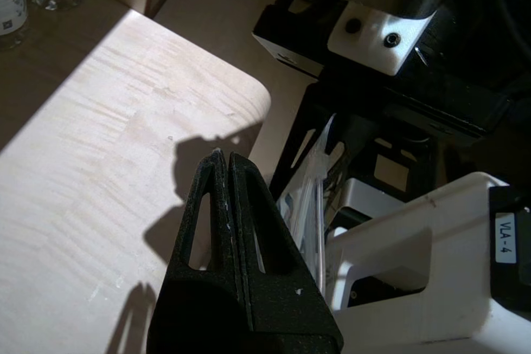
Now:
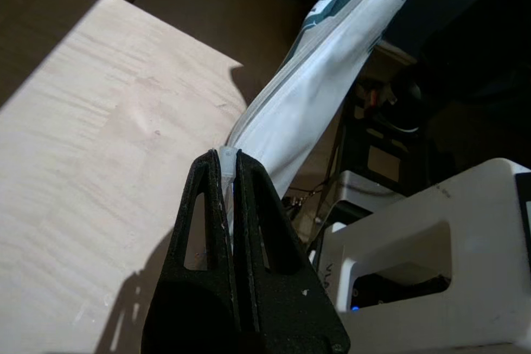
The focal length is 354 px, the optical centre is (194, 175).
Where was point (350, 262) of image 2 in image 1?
[347, 264]
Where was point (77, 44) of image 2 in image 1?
[103, 57]
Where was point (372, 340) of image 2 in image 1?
[358, 335]
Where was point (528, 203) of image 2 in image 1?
[496, 214]
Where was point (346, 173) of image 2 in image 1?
[352, 180]
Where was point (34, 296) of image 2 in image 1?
[57, 275]
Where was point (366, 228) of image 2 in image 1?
[363, 233]
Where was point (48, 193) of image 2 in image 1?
[72, 188]
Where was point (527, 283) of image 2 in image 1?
[487, 285]
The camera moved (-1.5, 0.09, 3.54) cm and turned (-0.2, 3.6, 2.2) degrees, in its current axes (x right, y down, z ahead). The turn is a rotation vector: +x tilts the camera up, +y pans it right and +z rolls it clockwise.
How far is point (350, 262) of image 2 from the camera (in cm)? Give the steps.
Same point in image 1: (347, 264)
Lens distortion: small
Corrected for the turn = (347, 264) rotated by (0.2, -3.6, -2.2) degrees = (324, 255)
Disparity in x = 324 - 350 = -26 px
Pixels from centre = 324 - 194 = 130 px
Depth = (focal length · move right - pixels from centre · move ahead) / disparity = (354 · (-1.5) - 130 · 3.54) / (-26) = (-531 - 460.2) / (-26) = -991.2 / (-26) = 38.1 cm
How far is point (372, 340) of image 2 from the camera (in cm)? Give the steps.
Same point in image 1: (358, 335)
Lens distortion: small
Corrected for the turn = (358, 335) rotated by (0.2, -3.6, -2.2) degrees = (337, 323)
Disparity in x = 337 - 372 = -35 px
Pixels from centre = 337 - 194 = 143 px
Depth = (focal length · move right - pixels from centre · move ahead) / disparity = (354 · (-1.5) - 143 · 3.54) / (-35) = (-531 - 506.22) / (-35) = -1037.22 / (-35) = 29.6 cm
